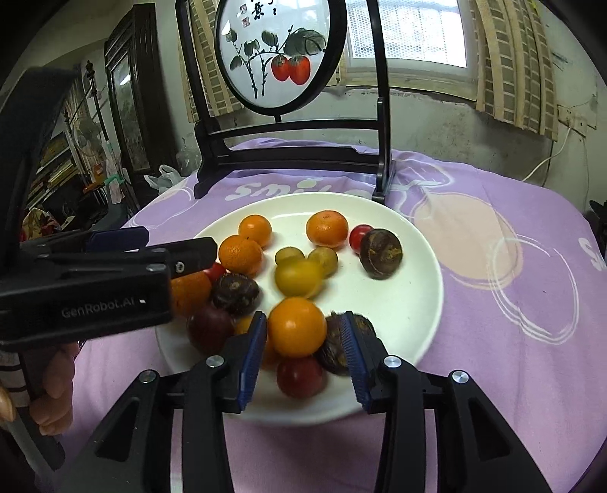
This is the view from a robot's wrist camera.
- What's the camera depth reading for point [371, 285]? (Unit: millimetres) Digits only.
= 202
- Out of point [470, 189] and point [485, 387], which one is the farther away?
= point [470, 189]
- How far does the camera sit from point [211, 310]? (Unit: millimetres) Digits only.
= 158
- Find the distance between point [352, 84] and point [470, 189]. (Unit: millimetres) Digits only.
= 723
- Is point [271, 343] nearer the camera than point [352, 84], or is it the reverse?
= point [271, 343]
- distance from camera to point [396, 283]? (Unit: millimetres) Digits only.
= 197
